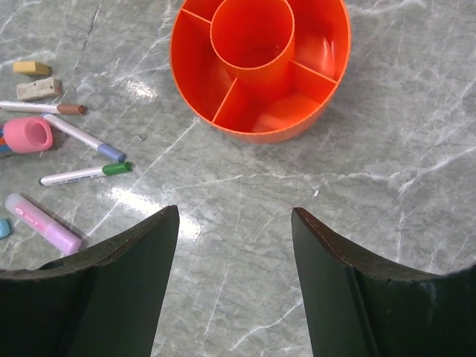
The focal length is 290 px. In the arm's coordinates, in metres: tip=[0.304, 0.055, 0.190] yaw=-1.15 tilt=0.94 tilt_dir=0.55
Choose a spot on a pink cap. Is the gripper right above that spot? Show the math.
Pink cap: at (27, 135)
Going straight down, the gripper lands at: (269, 201)
Gap right in the image ≈ -0.278 m
Gap up in the image ≈ 0.075 m
Image right, in the arm's axes = (cos(yaw), sin(yaw)) = (cos(-1.15), sin(-1.15)) = (0.408, -0.913)
Image up, in the arm's axes = (-sin(yaw), cos(yaw)) = (0.913, 0.408)
Move = gap right * image right + gap up * image up = -0.278 * (0.408, -0.913) + 0.075 * (0.913, 0.408) = (-0.045, 0.284) m
New position = tip + move = (0.304, 0.055) + (-0.045, 0.284) = (0.259, 0.339) m
Length of the move = sqrt((-0.045)^2 + 0.284^2) = 0.288 m
Lined up (within 0.02 m)? 0.288 >= 0.02, so no
